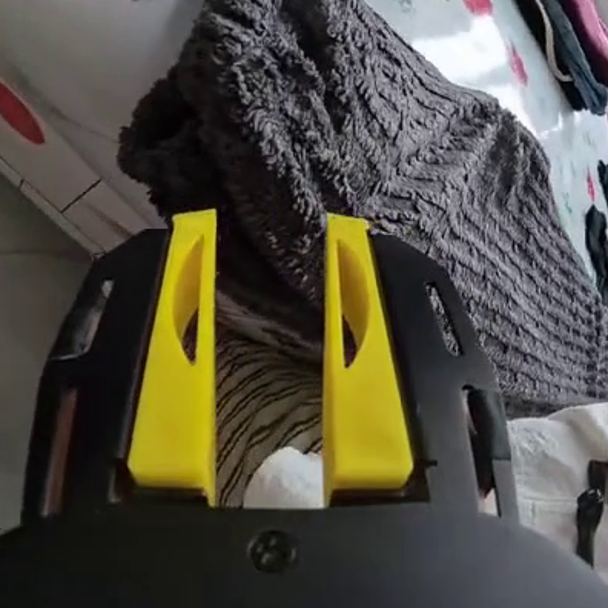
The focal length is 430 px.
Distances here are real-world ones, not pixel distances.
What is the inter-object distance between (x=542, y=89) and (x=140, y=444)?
1.028 meters

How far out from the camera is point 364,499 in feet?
0.227

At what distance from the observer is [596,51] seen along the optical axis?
0.803 meters

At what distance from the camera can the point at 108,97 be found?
0.249 m

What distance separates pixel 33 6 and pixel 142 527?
296 mm

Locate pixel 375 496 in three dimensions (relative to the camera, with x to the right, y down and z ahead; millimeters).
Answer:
(12, 32, 69)

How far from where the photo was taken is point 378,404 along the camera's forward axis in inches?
3.08

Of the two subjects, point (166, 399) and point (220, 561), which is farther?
point (166, 399)

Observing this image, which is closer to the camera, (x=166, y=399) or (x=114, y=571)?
(x=114, y=571)

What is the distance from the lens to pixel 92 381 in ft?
0.247

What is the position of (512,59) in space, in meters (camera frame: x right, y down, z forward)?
(0.401, -0.439, 0.670)

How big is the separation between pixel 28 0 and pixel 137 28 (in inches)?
3.02

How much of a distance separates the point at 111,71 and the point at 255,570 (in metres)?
0.286

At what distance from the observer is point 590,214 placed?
0.944m

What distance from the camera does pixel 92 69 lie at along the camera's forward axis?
234mm

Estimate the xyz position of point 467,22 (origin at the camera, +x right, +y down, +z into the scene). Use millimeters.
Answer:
(264, -424, 550)

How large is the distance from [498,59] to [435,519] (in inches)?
30.94

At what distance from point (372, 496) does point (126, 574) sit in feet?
0.129

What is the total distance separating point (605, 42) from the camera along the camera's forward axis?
82.6 cm

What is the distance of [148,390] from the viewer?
76mm
